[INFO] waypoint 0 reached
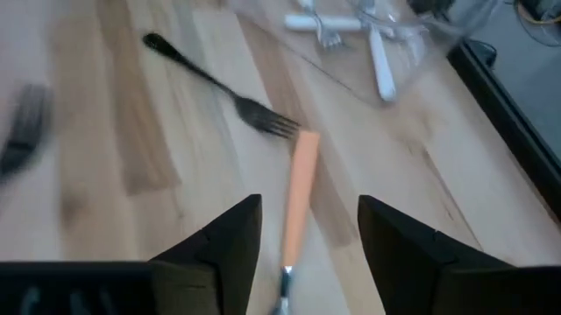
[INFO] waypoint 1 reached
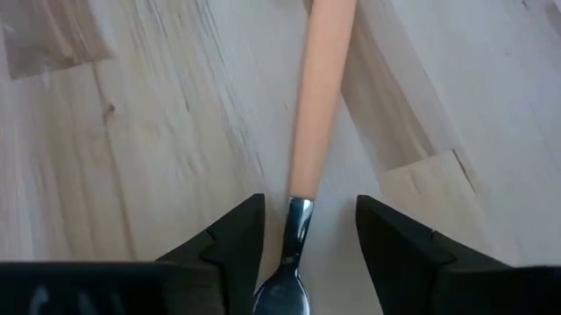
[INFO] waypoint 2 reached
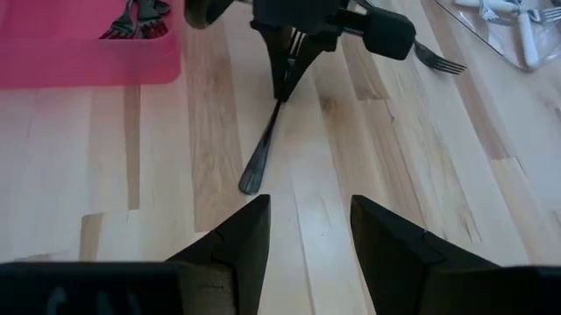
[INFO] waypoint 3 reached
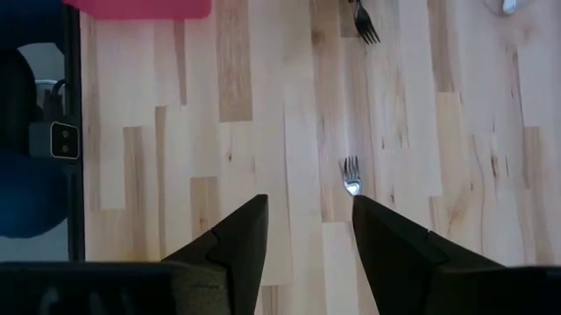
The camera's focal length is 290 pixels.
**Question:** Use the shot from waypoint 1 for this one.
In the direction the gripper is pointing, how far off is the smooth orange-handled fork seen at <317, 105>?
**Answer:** 0.6 inches from the fingertips.

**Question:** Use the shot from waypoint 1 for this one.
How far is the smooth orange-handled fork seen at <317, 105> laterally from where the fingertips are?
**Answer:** I'd say 0.1 inches right.

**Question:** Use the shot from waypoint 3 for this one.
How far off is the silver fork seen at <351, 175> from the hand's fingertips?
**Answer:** The silver fork seen at <351, 175> is 11.9 inches away.

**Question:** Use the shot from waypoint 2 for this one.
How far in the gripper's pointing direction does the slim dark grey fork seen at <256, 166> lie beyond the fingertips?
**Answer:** Something like 5.9 inches.

